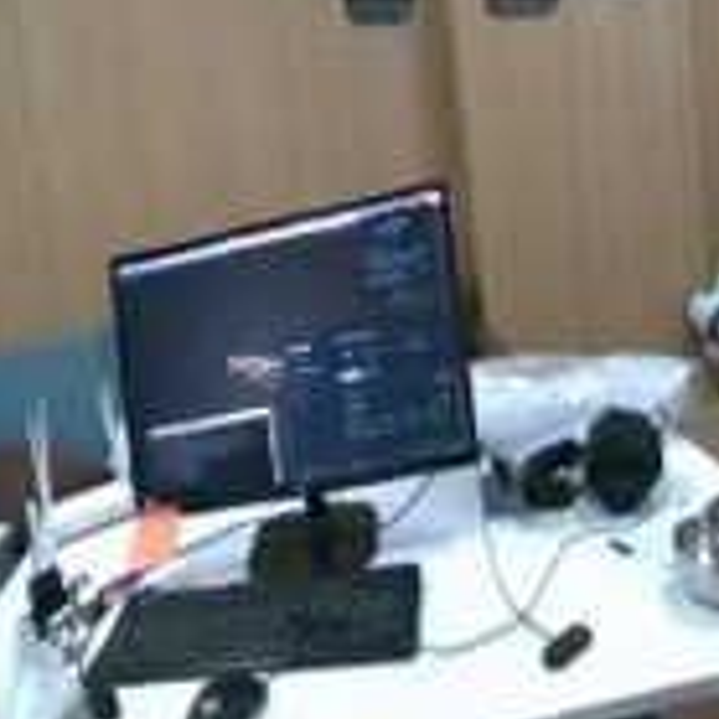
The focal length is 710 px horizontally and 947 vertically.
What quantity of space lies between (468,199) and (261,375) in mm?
1813

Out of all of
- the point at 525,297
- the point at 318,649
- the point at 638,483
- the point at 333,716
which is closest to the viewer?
the point at 333,716

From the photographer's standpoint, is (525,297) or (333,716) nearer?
(333,716)

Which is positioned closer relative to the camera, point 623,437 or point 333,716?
point 333,716

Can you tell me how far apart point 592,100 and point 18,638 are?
2.39m

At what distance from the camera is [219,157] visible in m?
2.88

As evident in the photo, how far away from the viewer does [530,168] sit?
2645mm

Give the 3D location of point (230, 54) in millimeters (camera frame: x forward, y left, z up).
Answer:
(2808, 529, 942)

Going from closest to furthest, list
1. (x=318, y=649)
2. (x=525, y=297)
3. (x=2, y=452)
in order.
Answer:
(x=318, y=649), (x=2, y=452), (x=525, y=297)

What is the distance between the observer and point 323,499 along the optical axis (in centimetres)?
122.9

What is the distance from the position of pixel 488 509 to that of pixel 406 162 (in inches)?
74.84

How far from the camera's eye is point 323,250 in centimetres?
110.6

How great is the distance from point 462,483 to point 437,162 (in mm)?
1819

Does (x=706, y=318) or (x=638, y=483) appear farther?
(x=706, y=318)

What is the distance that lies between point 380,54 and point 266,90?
478 mm

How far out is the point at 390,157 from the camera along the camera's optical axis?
2.90m

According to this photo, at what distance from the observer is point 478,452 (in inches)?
43.58

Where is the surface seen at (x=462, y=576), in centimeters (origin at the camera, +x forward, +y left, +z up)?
(103.0, -14.4, -22.7)

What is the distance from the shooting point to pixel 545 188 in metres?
2.66

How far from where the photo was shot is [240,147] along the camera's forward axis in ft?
9.42

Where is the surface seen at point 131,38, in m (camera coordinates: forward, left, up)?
(2.786, 0.935, 0.993)

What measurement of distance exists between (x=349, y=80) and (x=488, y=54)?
0.58m

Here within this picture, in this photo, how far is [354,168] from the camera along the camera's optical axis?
290.0 cm
